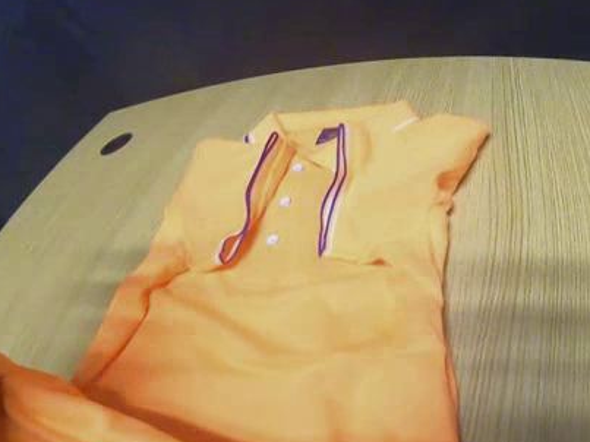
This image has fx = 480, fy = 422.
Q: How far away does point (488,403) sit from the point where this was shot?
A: Looks like 0.21 m.
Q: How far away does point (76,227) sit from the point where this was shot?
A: Looks like 0.50 m.
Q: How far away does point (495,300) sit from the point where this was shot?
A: Looks like 0.25 m.
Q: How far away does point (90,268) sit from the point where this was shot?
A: Looks like 0.42 m.
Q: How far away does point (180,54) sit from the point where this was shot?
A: Looks like 0.66 m.
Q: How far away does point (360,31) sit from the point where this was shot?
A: Looks like 0.57 m.
